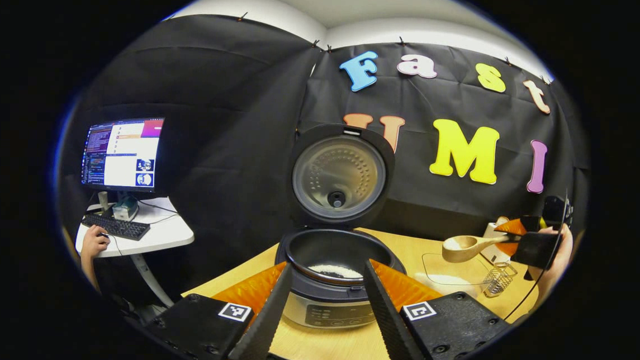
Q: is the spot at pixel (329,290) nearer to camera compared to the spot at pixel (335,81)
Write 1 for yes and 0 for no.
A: 1
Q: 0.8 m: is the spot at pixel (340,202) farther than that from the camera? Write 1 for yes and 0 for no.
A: 0
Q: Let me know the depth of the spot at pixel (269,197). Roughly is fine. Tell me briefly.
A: In this image, the depth of the spot at pixel (269,197) is roughly 0.94 m.
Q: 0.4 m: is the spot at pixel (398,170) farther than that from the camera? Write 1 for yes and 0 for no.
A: 1
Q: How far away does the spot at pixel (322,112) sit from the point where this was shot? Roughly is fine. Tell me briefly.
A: The spot at pixel (322,112) has a depth from the camera of 0.93 m.
